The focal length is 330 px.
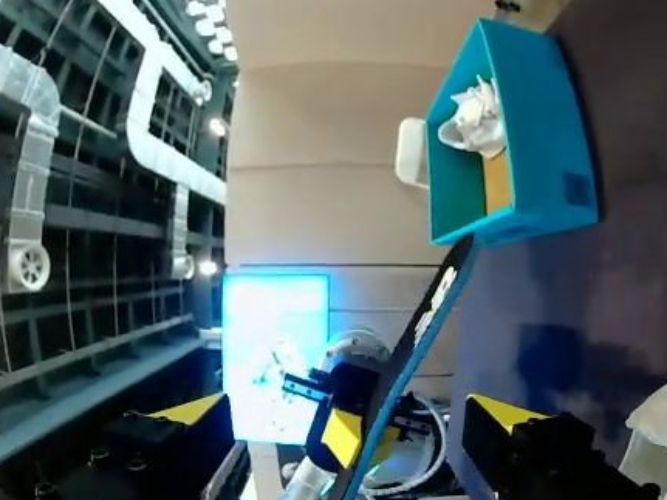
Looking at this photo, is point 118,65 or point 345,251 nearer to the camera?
point 345,251

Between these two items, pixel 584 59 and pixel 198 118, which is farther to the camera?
pixel 198 118

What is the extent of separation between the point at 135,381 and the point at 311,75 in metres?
4.687

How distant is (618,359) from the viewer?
10.21 inches

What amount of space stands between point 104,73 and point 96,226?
7.127ft

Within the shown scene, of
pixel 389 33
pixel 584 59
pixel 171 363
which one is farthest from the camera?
pixel 171 363

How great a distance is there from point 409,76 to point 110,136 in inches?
154.24

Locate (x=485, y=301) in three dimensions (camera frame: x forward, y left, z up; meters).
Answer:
(0.695, -0.353, -0.114)

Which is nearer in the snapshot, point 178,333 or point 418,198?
point 418,198

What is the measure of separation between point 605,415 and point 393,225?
183.6cm

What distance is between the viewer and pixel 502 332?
0.597 m

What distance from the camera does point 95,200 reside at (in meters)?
3.636

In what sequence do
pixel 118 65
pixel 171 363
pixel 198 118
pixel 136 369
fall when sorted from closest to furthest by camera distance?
1. pixel 118 65
2. pixel 136 369
3. pixel 171 363
4. pixel 198 118

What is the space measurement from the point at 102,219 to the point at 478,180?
4.783 meters

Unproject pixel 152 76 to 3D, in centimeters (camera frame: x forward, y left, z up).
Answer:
(363.2, 256.6, 251.3)

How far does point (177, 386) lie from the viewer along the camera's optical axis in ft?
16.765

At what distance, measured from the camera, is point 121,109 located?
3473mm

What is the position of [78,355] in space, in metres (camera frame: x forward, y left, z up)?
(3.400, 3.668, -1.368)

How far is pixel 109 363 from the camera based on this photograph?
4.039m

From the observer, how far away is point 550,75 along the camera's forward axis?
333 millimetres

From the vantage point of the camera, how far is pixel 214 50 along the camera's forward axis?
463.3 centimetres

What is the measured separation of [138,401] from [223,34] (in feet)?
19.835

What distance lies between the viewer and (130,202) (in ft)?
14.337
